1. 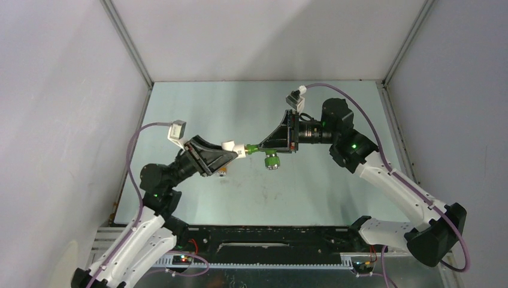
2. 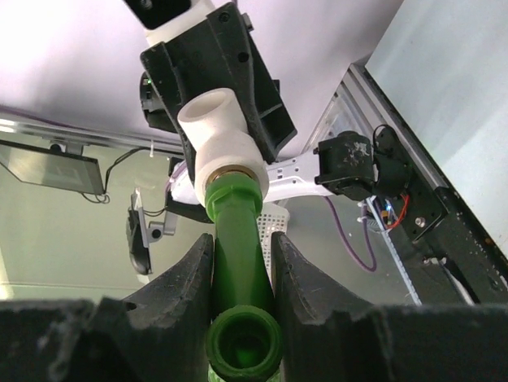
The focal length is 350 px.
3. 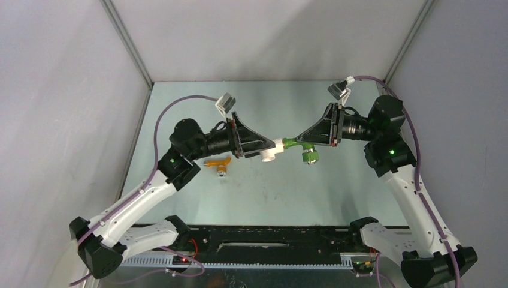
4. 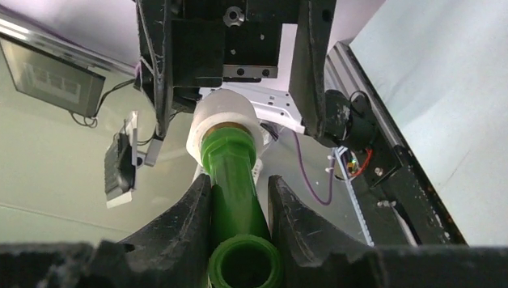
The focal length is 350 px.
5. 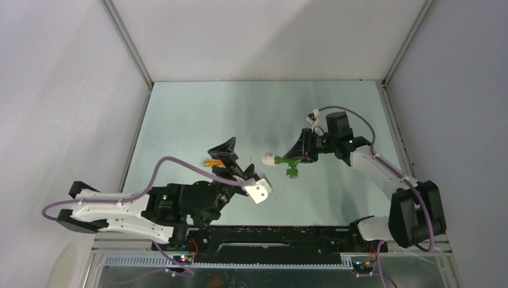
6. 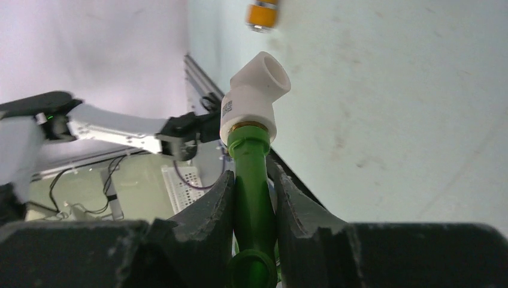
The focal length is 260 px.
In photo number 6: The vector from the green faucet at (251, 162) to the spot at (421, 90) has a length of 6.5 inches.
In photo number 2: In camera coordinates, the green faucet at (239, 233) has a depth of 5.5 inches.
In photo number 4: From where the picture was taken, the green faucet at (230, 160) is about 6.0 inches away.
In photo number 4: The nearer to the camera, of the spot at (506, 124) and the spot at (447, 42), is the spot at (506, 124).
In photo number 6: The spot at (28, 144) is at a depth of 17.7 inches.
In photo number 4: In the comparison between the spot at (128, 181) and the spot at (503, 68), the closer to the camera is the spot at (503, 68).
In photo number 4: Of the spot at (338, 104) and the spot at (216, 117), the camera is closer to the spot at (216, 117).
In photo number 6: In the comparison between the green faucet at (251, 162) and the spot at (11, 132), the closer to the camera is the green faucet at (251, 162).
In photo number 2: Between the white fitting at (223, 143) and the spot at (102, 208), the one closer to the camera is the white fitting at (223, 143).
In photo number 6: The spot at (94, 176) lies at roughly 33.0 inches from the camera.
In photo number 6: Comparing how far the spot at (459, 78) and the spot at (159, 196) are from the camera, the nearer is the spot at (459, 78).
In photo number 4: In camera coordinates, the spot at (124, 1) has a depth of 29.4 inches.
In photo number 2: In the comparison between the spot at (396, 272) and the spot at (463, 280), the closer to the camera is the spot at (463, 280).
